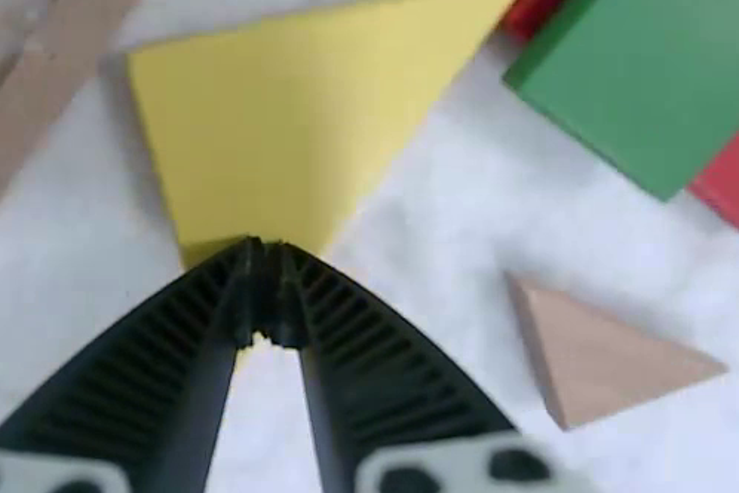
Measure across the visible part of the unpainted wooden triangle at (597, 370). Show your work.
Physical size: about 2.6 cm
Endpoints: (572, 427), (620, 320)
Size in pixels = sqrt((620 - 572)^2 + (427 - 320)^2) = 117 px
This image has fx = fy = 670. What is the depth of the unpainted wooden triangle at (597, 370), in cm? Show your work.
Depth = focal length * physical size / size in pixels = 670 * 2.6 / 117 = 14.9 cm
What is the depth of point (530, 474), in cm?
7.7
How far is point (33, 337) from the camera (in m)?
0.15
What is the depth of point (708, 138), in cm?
12.5
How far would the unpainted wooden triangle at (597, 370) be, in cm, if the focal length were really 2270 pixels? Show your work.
Depth = focal length * physical size / size in pixels = 2270 * 2.6 / 117 = 50.4 cm
